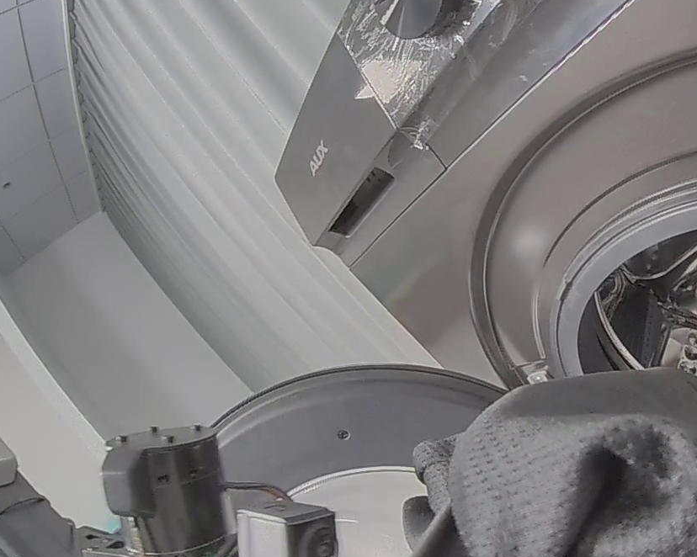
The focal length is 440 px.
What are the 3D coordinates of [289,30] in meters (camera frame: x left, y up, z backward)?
(0.177, 0.612, -1.039)

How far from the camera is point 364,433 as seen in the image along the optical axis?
371 mm

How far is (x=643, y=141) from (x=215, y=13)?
4.550 ft

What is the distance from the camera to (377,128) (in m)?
0.287

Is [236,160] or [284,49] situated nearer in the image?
[284,49]

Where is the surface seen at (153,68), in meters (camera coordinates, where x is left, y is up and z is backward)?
(0.862, 0.844, -1.752)

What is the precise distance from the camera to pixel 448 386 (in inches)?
14.58

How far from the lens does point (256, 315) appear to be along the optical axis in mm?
2610

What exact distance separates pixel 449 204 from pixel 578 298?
0.365 ft

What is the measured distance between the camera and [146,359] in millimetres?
4010

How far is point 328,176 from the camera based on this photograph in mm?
369

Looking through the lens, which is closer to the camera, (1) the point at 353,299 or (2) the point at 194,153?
(1) the point at 353,299

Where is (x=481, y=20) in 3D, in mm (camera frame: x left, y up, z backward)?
(-58, 126, -185)

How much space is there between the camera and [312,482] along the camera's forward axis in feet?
1.251

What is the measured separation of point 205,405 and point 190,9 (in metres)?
3.443

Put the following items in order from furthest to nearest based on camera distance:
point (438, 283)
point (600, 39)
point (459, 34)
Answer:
point (438, 283) → point (459, 34) → point (600, 39)

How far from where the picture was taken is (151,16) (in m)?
1.527

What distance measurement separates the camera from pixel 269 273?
2053 mm

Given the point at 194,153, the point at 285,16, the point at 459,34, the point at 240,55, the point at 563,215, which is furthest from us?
the point at 194,153

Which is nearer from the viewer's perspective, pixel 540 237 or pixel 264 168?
pixel 540 237

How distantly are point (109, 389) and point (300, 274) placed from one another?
118.30 inches

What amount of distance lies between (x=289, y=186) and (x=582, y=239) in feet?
0.948
